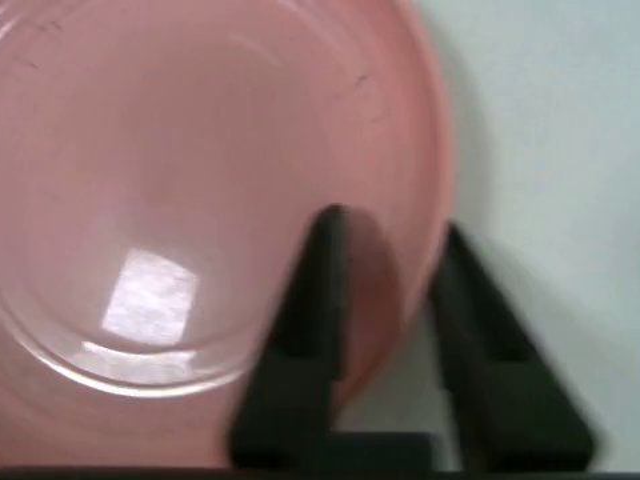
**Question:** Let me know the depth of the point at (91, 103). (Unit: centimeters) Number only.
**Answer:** 17.3

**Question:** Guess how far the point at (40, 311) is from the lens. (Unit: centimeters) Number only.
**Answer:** 16.9

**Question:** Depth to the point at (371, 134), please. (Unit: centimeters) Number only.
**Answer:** 14.7

